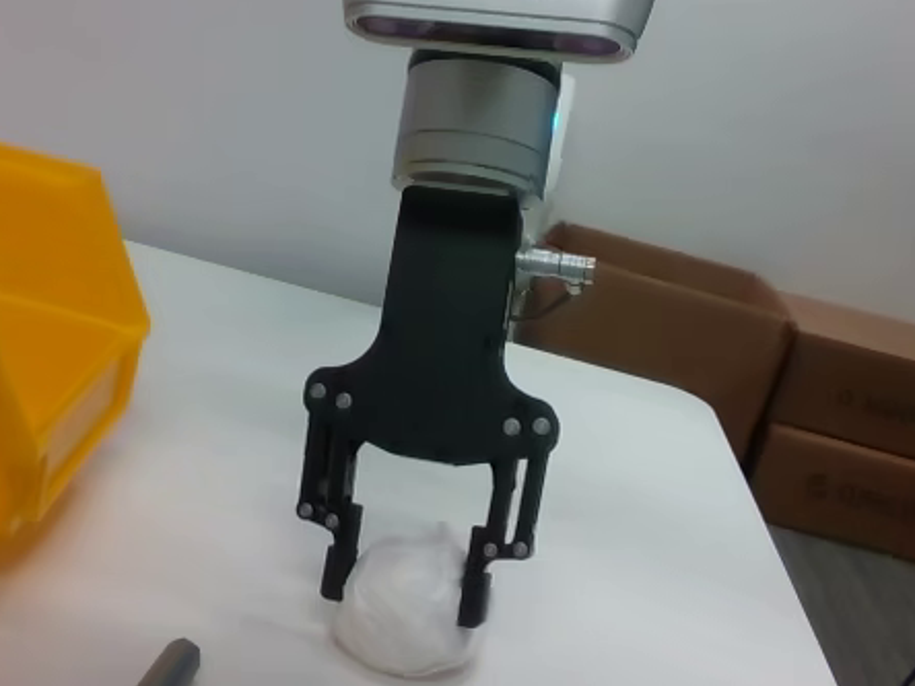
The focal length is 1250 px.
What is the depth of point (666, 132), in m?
2.95
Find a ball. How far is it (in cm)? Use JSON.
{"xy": [404, 621], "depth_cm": 43.8}
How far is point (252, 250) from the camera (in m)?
0.90
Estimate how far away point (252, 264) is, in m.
0.90
